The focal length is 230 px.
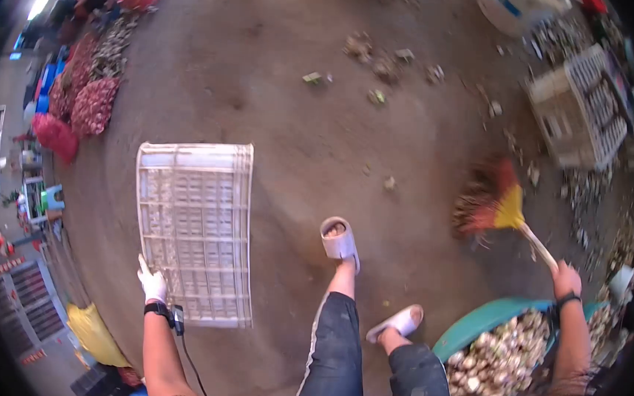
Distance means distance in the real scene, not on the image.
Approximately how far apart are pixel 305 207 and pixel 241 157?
0.353m

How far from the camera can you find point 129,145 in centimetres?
93.8

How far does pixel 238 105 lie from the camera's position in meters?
0.800

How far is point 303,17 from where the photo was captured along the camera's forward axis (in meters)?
0.692

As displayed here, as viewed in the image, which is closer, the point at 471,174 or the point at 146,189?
the point at 146,189

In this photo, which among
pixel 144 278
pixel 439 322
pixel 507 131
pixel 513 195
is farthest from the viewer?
pixel 439 322

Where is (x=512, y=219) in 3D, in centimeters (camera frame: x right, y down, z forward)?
(59.9, 6.9, 50.2)

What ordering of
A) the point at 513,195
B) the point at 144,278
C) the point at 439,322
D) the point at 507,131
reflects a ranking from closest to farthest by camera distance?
the point at 144,278 → the point at 513,195 → the point at 507,131 → the point at 439,322

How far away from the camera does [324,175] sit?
76.5 centimetres

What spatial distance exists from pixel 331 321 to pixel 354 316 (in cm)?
7.5

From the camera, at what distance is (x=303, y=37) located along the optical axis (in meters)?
0.706

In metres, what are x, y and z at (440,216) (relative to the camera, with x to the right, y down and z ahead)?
(0.431, 0.066, 0.712)

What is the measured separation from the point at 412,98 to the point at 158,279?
2.978 feet

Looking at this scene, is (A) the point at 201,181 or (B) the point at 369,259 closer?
(A) the point at 201,181

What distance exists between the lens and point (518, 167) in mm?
600

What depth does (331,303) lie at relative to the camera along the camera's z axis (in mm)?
552

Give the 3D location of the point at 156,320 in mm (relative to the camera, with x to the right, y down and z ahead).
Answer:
(-316, 244, 315)

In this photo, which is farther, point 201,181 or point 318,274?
point 318,274

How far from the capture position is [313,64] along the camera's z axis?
712mm

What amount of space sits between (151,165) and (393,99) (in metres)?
0.731

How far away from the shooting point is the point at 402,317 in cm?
77.2

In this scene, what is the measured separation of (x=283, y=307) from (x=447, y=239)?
0.723 metres

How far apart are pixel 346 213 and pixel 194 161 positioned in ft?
1.660
